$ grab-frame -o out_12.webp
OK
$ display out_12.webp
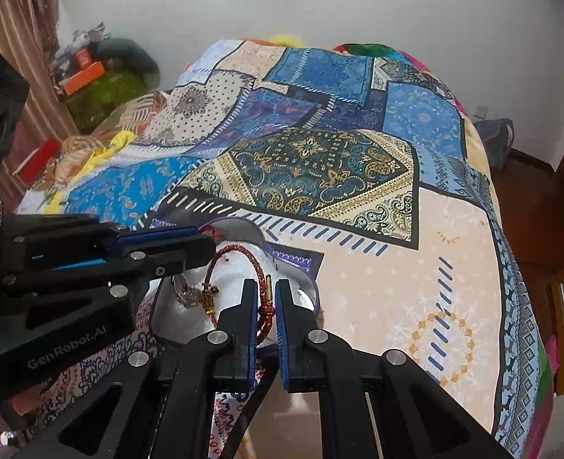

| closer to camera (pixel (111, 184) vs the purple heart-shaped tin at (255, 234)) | the purple heart-shaped tin at (255, 234) |
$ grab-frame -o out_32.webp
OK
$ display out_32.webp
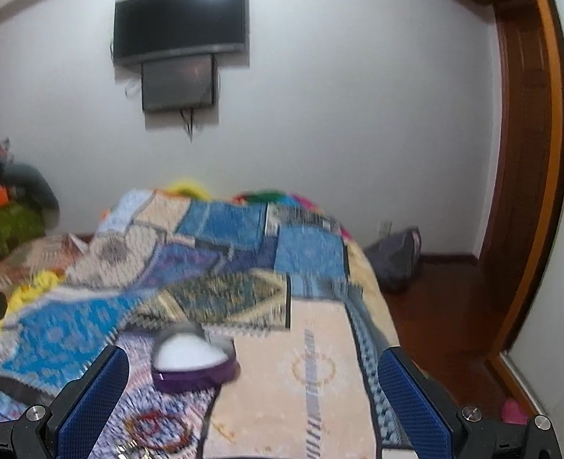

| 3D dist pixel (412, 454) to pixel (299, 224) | 73.2 centimetres |
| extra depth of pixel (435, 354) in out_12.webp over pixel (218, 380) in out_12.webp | 6.6 centimetres |
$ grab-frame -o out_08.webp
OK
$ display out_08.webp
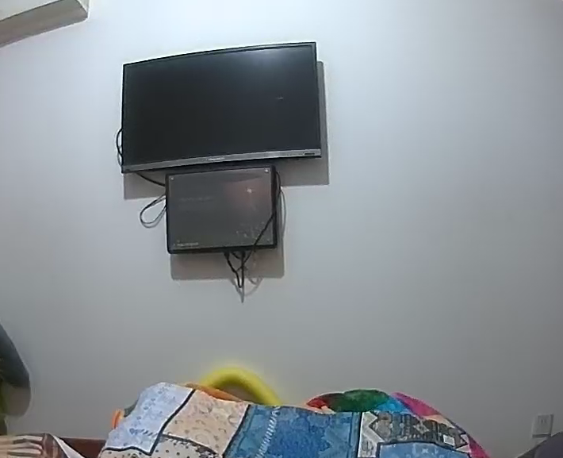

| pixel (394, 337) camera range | 169.0 centimetres |
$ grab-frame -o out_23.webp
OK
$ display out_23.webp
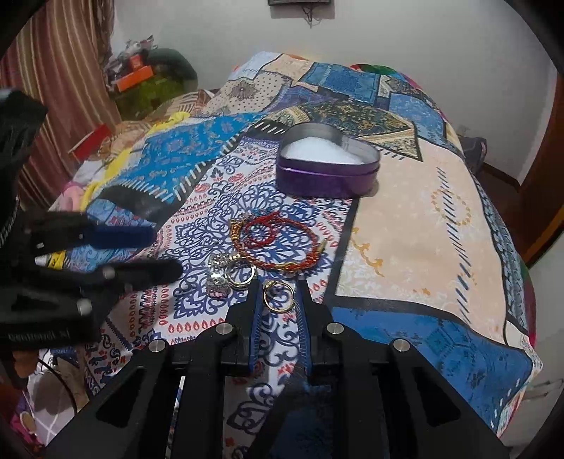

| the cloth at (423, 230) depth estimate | 15.4 centimetres |
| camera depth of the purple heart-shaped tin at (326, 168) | 16.4 centimetres |
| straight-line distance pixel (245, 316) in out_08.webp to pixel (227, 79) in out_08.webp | 86.1 centimetres |
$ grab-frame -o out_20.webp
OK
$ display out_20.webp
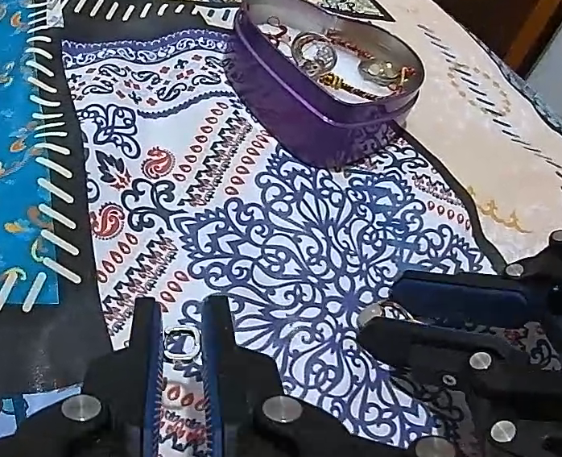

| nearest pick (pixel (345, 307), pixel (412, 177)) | pixel (345, 307) |
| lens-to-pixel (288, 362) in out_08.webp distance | 171.8 centimetres |
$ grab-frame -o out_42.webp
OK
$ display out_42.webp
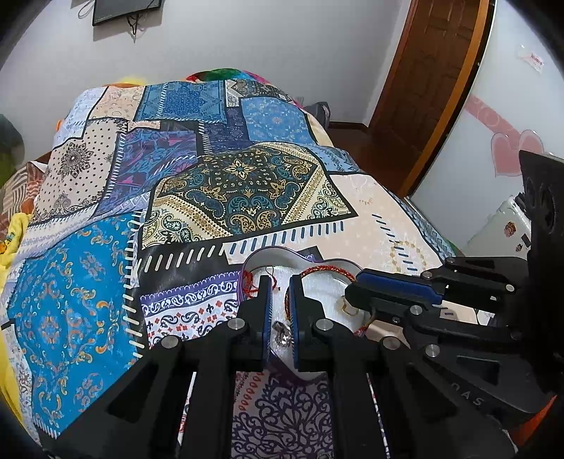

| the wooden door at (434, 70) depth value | 104.5 centimetres |
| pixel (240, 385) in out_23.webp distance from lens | 8.4 centimetres |
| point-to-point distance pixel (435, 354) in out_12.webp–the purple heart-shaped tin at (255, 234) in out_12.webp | 15.0 centimetres |
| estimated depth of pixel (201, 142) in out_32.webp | 153.7 centimetres |
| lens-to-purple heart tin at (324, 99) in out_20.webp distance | 19.1 centimetres |
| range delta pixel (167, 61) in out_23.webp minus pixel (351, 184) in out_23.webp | 91.7 centimetres |
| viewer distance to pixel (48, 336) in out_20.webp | 14.1 centimetres |
